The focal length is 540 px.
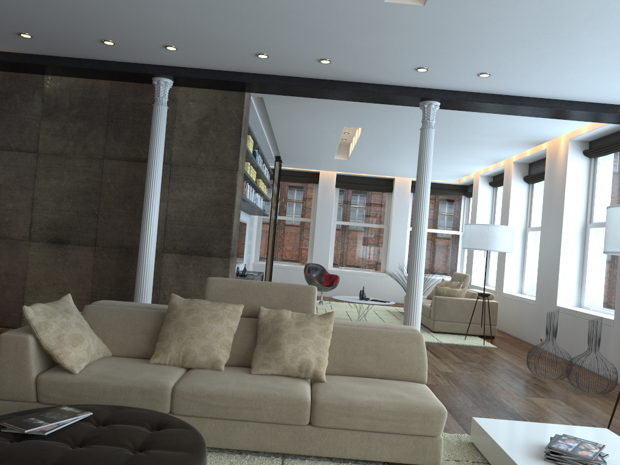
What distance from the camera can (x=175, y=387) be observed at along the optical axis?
3036mm

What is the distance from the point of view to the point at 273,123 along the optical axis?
26.6ft

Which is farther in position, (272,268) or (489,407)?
(272,268)

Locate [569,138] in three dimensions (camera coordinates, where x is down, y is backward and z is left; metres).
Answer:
(-1.31, -7.51, -3.63)

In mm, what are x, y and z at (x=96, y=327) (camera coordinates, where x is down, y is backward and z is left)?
(638, -3594, 1429)

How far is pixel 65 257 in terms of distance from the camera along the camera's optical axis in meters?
6.09

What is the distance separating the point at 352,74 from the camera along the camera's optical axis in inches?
215

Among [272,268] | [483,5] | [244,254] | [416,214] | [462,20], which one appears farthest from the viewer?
[272,268]

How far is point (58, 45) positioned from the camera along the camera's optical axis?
536cm

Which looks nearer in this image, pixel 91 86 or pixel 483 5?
pixel 483 5

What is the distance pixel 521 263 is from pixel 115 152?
703cm

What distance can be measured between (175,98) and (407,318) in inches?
142

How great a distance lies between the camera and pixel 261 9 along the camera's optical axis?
4125 millimetres

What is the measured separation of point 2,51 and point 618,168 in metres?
7.41

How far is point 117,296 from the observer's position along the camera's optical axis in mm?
6082

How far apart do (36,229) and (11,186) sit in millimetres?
566

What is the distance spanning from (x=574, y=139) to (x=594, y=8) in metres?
4.21

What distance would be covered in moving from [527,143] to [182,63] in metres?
5.17

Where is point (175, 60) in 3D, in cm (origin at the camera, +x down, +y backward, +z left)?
(-177, -550, 138)

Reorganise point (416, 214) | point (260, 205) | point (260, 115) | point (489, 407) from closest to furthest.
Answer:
point (489, 407) < point (416, 214) < point (260, 115) < point (260, 205)

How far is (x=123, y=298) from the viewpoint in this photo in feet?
20.0

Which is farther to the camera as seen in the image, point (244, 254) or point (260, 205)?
point (244, 254)

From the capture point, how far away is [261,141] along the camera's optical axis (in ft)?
31.6
